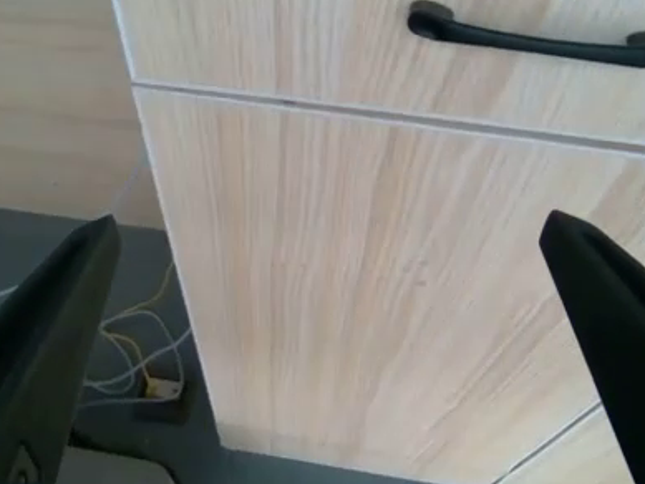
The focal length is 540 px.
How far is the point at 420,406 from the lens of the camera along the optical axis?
2.293ft

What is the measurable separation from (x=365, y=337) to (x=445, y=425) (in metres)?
0.27

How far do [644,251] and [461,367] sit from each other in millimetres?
241

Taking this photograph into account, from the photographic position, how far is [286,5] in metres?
0.27

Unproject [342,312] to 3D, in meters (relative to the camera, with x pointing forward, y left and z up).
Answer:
(0.520, -0.018, -0.069)

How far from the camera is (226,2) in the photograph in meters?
0.28

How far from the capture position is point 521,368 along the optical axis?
0.58m

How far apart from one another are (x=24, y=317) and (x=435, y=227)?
13.51 inches

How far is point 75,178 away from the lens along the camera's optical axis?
1187 millimetres

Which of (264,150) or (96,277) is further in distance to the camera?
(264,150)

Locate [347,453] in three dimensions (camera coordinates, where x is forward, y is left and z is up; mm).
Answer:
(918, -41, -362)

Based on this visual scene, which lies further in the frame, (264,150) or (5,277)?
(5,277)

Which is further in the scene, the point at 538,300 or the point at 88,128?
the point at 88,128

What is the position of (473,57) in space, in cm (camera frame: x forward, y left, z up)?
(28.8, -7.8, 9.6)

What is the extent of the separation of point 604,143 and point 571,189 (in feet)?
0.14

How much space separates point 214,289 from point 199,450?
2.099 ft

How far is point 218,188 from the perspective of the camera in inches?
15.41

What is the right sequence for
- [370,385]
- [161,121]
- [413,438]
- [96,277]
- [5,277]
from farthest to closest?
[5,277]
[413,438]
[370,385]
[161,121]
[96,277]

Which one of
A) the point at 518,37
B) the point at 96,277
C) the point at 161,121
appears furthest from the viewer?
the point at 161,121

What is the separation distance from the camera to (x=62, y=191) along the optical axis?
4.029 ft

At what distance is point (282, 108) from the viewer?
12.89 inches

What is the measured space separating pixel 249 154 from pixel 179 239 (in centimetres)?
12.8

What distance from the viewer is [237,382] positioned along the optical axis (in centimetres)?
71.3
